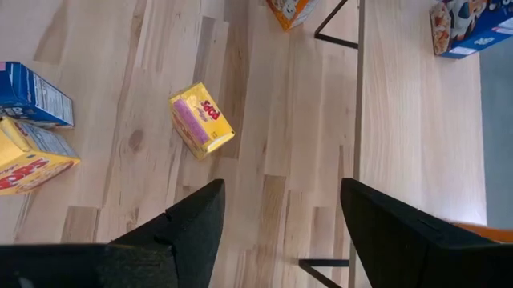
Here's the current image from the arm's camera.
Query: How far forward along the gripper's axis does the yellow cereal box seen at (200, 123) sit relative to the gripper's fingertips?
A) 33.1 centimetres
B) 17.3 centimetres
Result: B
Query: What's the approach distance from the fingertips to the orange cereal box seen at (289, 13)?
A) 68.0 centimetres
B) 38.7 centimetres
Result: B
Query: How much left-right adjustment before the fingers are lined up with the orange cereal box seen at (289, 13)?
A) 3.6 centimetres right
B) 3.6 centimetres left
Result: A
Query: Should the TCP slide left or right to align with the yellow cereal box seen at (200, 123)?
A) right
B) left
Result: B
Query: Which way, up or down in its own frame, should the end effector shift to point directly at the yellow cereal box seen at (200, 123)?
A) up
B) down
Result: B
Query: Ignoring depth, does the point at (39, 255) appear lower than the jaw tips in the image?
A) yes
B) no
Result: A
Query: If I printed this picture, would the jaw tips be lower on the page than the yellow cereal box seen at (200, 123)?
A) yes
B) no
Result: A
